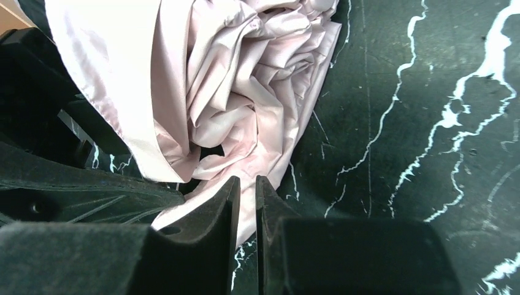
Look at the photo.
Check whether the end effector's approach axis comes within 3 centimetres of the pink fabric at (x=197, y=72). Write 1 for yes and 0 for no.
0

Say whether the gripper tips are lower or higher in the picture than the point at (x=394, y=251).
higher

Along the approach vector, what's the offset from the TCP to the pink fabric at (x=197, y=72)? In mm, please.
20 millimetres

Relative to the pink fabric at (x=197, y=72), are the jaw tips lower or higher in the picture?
lower

